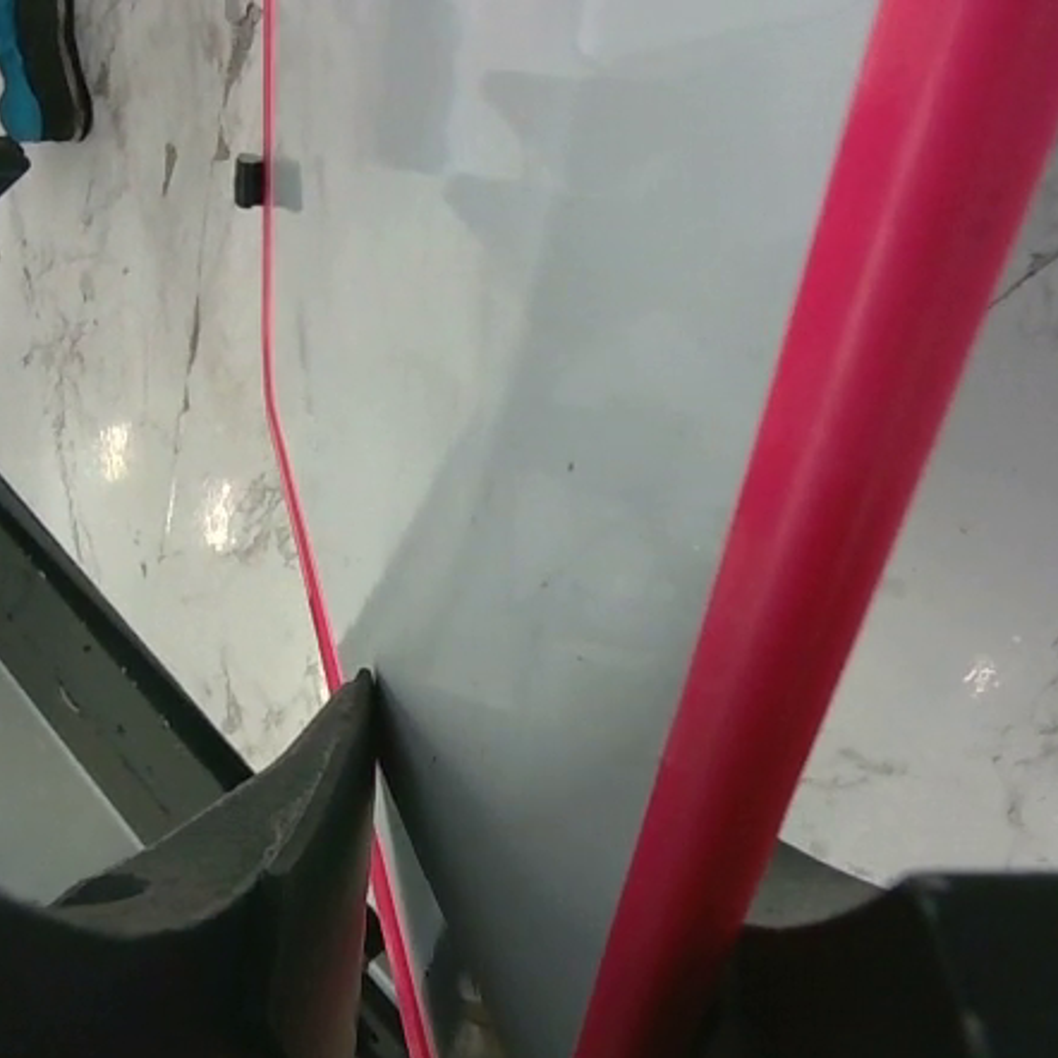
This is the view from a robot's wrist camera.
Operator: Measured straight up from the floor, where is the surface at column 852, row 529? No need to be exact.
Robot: roughly 7 inches
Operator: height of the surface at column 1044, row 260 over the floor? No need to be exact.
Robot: roughly 0 inches
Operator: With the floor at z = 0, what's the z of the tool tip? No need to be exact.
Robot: roughly 5 inches
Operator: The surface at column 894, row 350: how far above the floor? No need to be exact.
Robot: roughly 7 inches
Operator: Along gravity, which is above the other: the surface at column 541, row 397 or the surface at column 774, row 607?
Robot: the surface at column 774, row 607
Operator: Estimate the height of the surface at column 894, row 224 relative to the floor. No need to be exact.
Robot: roughly 7 inches
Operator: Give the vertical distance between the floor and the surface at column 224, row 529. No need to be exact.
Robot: roughly 0 inches
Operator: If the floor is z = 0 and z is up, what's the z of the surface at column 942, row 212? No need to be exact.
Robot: roughly 7 inches
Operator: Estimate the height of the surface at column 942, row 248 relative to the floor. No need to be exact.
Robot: roughly 7 inches
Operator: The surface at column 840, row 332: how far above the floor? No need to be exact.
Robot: roughly 7 inches
